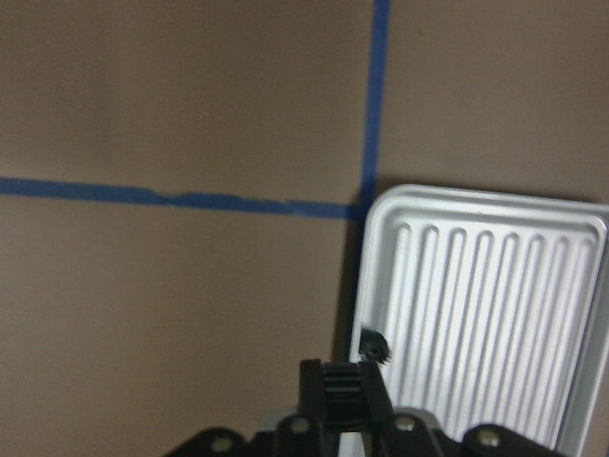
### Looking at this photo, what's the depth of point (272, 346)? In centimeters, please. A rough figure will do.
31

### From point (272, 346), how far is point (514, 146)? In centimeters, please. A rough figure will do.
21

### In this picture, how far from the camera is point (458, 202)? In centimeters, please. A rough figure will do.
30

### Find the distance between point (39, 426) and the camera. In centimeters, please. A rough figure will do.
29

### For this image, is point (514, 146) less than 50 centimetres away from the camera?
Yes

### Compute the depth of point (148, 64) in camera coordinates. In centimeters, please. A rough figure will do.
25

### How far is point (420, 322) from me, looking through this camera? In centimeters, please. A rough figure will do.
31

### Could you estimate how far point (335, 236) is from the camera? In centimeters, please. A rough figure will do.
29

